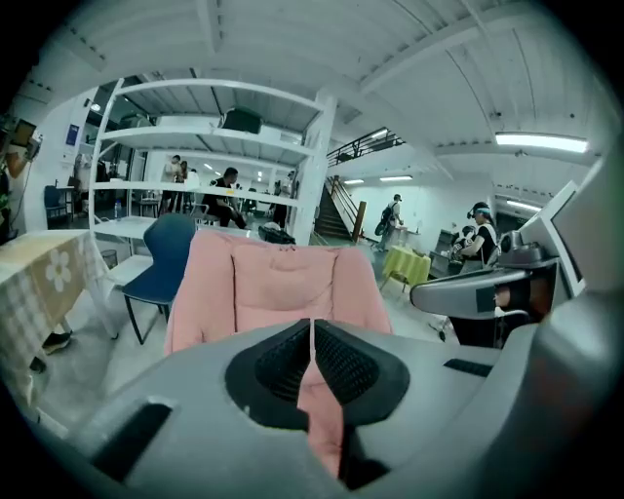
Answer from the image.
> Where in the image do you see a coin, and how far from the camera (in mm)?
I don't see a coin.
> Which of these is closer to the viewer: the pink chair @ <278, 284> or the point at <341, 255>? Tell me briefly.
The pink chair @ <278, 284>.
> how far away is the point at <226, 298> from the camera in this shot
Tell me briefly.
About 364 mm from the camera.
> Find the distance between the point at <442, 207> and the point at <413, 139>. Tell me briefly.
Best guess: 2053 mm.
